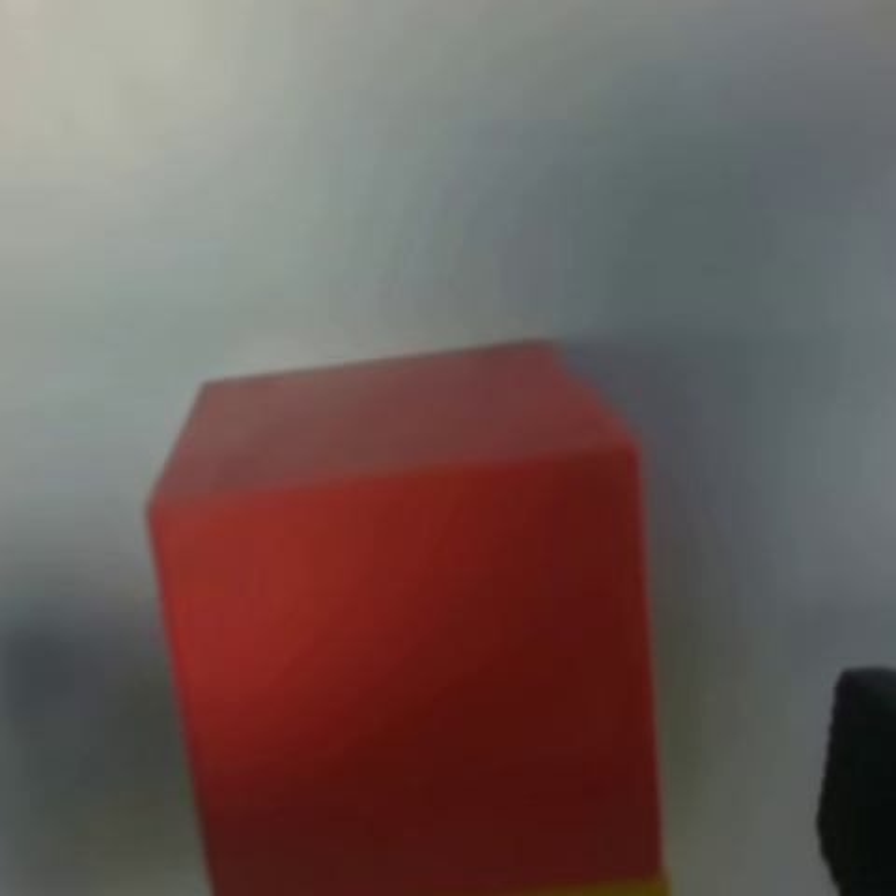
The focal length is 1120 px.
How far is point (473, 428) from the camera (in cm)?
10.5
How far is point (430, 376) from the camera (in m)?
0.13
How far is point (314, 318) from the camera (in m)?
0.14
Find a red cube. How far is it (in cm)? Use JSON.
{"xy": [400, 542], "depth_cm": 9.7}
